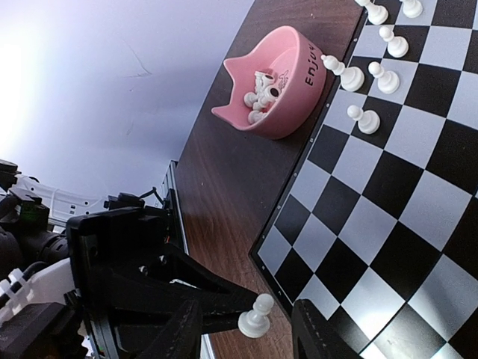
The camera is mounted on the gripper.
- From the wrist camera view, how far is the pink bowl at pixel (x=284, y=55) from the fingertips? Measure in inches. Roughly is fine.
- Around 11 inches, I'd say.
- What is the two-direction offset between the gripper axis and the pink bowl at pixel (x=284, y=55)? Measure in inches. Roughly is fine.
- You'd move 2 inches right and 4 inches up.
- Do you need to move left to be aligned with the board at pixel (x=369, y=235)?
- no
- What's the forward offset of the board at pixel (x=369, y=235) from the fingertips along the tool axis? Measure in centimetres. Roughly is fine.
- 5 centimetres more.
